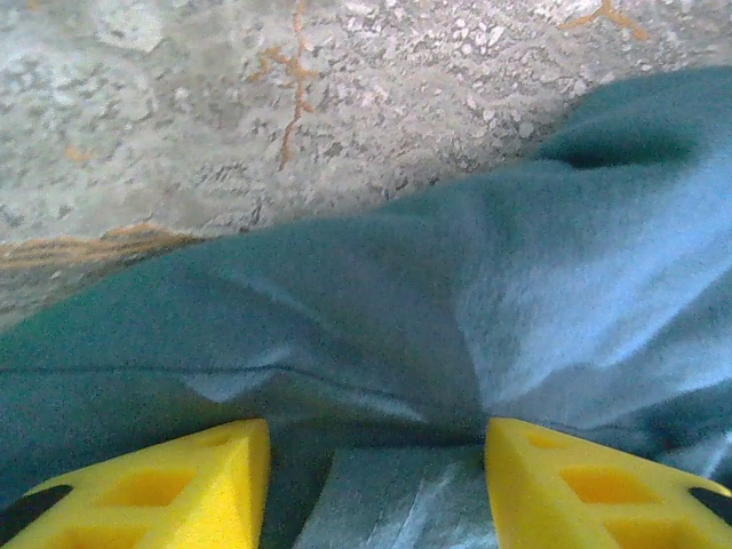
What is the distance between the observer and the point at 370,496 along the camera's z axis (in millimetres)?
86

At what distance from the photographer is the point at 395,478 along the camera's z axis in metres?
0.09

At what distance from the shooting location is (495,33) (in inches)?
3.42

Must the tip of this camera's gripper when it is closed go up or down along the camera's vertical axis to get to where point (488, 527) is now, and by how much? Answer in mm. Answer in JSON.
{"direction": "down", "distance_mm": 18}

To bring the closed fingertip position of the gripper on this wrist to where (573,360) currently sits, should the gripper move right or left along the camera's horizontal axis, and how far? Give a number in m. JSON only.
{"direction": "right", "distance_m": 0.040}

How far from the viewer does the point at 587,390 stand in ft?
0.31

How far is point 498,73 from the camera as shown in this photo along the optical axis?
8.9 centimetres

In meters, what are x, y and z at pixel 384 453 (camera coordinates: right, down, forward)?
(0.003, 0.035, 0.089)

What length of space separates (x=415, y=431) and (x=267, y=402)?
1.17 inches

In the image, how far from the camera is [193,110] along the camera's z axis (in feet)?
0.26

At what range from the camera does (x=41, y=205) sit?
7.7 centimetres

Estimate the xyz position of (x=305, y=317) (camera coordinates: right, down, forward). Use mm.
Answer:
(-12, 7, 79)

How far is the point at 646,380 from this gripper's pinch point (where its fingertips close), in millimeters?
61

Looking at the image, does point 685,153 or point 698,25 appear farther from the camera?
point 698,25

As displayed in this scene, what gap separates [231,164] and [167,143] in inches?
0.44

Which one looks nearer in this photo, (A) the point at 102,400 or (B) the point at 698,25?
(A) the point at 102,400

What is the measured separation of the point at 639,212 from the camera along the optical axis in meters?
0.08

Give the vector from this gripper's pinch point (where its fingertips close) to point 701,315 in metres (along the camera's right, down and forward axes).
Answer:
(0.071, -0.026, 0.004)

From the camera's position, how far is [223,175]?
8.3 centimetres

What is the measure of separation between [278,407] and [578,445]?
0.175 ft

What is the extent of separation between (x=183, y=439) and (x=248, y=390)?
15mm

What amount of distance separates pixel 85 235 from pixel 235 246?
1.10 inches

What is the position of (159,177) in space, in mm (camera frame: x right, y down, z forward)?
(-38, -18, 80)

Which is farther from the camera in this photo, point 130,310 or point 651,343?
point 651,343

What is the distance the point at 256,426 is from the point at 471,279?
49 mm
